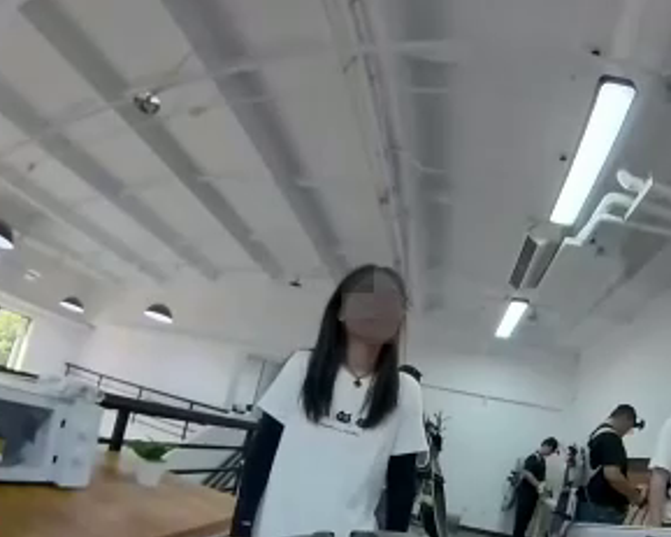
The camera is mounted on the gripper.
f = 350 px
Please tell me the depth of pixel (593, 349) as seen from the camera.
4.44 meters
camera distance: pixel (539, 68) less than pixel (344, 519)? Yes or no?
No
Let me check the distance from pixel (444, 122) to pixel (593, 349).
4.08 meters
Tell me: pixel (170, 477) or pixel (244, 321), which is nearer the camera?
Pixel (170, 477)
depth of pixel (444, 122)
2.80 meters
How far off is pixel (495, 235) from whoever took this picture?
3.80 meters
